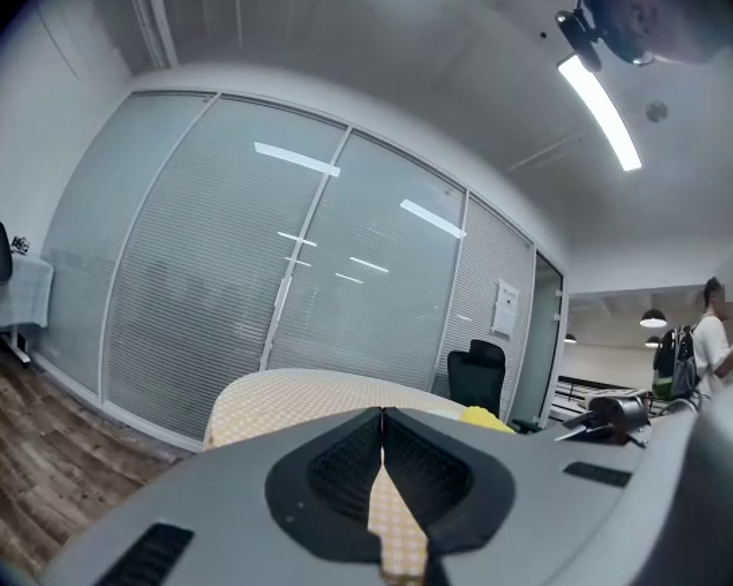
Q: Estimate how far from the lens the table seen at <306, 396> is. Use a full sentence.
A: The table seen at <306, 396> appears at a camera distance of 0.57 meters.
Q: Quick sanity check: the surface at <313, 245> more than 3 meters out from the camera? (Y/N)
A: N
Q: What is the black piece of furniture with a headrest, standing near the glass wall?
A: Chair
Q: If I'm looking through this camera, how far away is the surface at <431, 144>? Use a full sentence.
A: Looking through the camera, the surface at <431, 144> is about 1.53 meters away.
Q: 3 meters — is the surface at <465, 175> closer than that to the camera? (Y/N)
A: Y
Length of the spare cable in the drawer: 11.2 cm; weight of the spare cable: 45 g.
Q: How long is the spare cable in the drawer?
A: 11.2 cm
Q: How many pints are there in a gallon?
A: There are 8 pints in a gallon.
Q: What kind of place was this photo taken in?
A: It was taken indoors, in what looks like an office.
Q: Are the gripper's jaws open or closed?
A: The gripper's jaws look closed, with their tips touching.
